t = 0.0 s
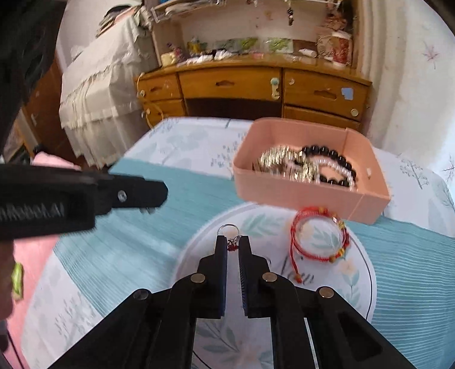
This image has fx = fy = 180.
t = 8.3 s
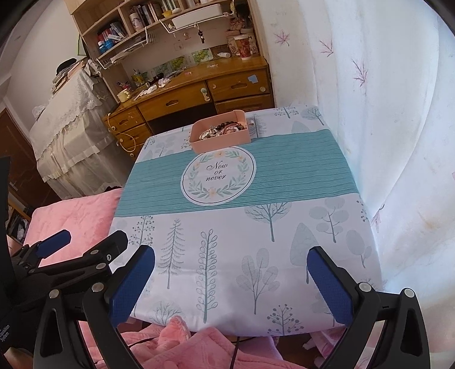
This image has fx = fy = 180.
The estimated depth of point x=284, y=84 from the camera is 0.640 m.
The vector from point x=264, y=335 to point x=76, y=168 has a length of 2.021 m.
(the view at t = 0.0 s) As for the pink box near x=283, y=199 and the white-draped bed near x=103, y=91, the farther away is the white-draped bed.
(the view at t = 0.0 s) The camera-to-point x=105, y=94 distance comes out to 1.164 m.
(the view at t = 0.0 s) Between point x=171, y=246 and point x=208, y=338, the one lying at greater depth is point x=171, y=246.
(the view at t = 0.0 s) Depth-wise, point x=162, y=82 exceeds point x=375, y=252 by 0.868 m.
